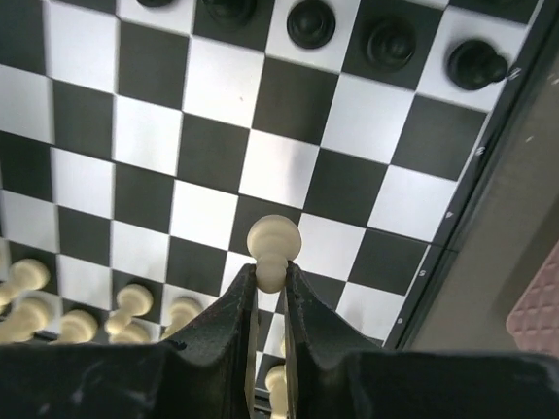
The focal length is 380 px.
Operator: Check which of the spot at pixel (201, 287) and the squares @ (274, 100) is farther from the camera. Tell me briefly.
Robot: The spot at pixel (201, 287) is the farther one.
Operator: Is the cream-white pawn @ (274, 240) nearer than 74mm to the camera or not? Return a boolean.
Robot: False
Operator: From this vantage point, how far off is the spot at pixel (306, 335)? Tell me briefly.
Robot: 80mm.
